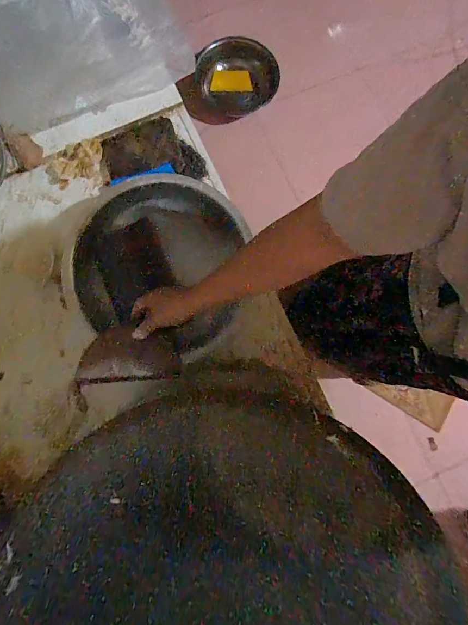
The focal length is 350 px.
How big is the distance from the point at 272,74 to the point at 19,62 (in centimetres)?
48.2

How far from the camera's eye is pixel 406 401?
1.20 m

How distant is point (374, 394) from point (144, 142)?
1.05 meters

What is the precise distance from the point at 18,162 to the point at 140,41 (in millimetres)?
362

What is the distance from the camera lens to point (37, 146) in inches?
25.87

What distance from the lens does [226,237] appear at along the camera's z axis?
59.6 cm

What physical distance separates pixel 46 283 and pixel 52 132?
0.32m

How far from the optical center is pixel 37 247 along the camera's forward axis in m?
0.70

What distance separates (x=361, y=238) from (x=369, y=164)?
0.08m

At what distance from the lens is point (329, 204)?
1.185 feet

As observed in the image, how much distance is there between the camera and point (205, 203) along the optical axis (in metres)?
0.59

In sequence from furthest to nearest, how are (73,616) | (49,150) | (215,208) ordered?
(49,150)
(215,208)
(73,616)

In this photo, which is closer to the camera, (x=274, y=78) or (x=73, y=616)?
(x=73, y=616)

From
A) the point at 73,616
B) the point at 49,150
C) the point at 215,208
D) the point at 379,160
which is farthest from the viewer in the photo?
the point at 49,150

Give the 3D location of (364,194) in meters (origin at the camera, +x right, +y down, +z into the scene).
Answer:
(0.130, -0.124, 0.334)

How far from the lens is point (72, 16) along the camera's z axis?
1.641 feet

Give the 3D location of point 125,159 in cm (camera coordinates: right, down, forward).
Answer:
(-22.7, -32.6, 65.3)

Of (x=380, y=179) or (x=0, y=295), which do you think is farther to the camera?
(x=0, y=295)

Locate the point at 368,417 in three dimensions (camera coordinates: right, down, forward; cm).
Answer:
(44.2, 31.2, 126.6)

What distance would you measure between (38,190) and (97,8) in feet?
1.21

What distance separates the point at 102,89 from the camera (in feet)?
2.00

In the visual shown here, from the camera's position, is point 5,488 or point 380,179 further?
point 5,488

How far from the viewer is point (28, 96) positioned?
0.59 meters
